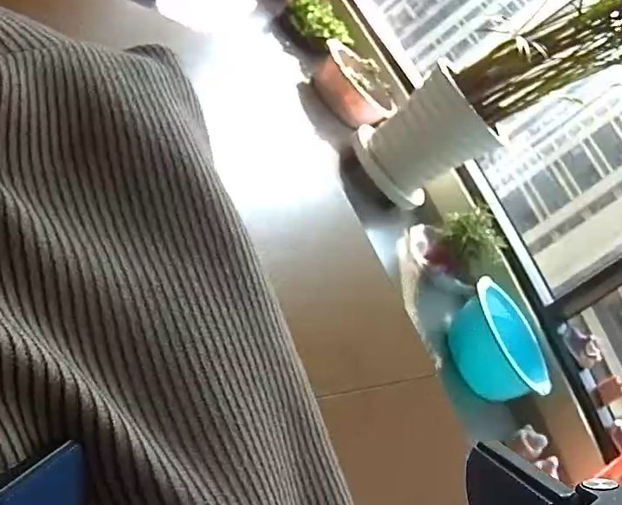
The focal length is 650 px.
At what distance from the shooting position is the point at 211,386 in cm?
16.6

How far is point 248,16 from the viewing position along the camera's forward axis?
2.283m

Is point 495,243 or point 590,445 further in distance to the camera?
point 495,243

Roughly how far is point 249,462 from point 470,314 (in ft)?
5.525

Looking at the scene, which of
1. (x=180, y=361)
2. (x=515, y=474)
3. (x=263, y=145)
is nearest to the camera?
(x=515, y=474)

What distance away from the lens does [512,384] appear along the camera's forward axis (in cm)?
172.2

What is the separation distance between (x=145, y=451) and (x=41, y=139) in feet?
0.286

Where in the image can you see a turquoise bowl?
[497,338]

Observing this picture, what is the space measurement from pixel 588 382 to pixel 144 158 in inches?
80.77

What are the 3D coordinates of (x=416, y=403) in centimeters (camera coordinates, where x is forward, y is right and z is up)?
(34.3, 5.8, -8.1)

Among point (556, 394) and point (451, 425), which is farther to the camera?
point (556, 394)

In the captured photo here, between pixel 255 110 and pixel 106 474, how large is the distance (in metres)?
0.306

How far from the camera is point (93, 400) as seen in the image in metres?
0.135

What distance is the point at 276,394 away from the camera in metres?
0.186

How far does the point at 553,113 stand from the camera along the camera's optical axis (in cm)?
214.4

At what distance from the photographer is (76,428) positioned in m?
0.132

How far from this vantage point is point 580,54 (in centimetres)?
181.1

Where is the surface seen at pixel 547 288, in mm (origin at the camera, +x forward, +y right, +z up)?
(2104, 804, -112)
